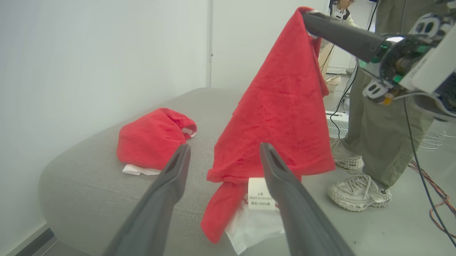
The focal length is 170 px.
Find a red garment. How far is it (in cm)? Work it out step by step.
Location: (279, 116)
Edge pixels: (235, 110), (334, 168)
Size in pixels = sqrt((334 - 235)**2 + (168 - 110)**2) = 115 px
Physical size ~ 12.8 cm
Depth = focal length * physical size / size in pixels = 170 * 12.8 / 115 = 18.9 cm
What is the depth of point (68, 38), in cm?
53.1
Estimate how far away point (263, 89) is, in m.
0.191
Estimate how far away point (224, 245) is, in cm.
33.3
